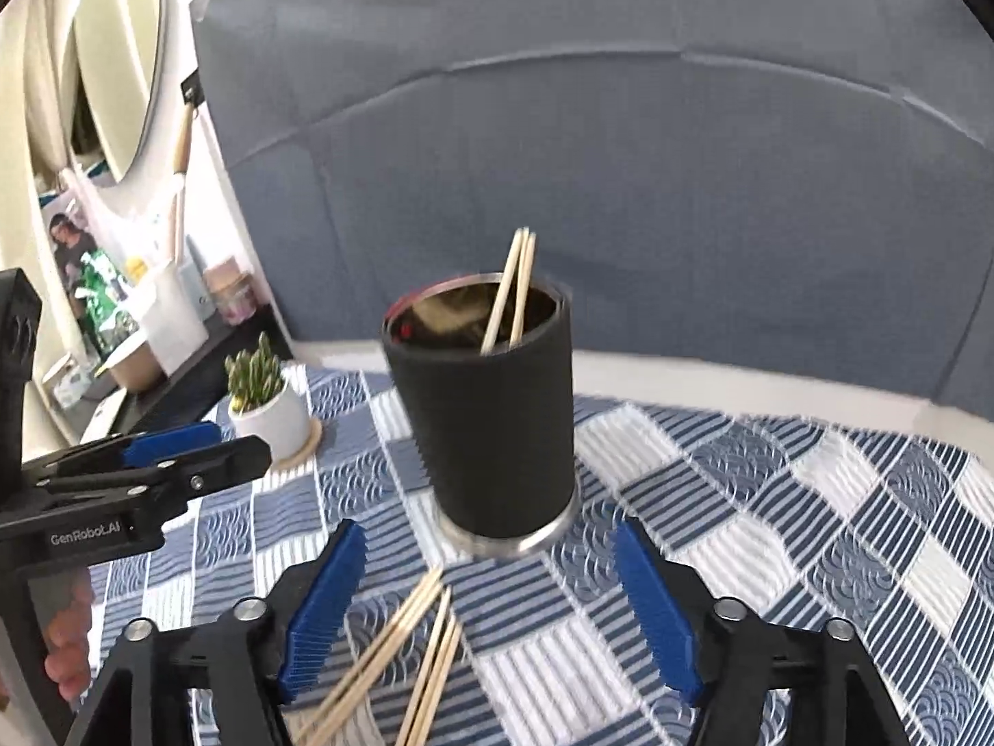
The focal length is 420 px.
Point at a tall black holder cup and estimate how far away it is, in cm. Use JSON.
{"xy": [491, 420], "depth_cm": 21.6}
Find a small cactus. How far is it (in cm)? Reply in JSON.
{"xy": [255, 380], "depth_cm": 35.4}
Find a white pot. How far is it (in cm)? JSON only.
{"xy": [281, 423], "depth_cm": 36.8}
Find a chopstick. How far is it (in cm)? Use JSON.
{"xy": [445, 603], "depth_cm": 26.1}
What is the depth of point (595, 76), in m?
0.253
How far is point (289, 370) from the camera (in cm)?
54.3
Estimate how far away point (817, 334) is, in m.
0.315
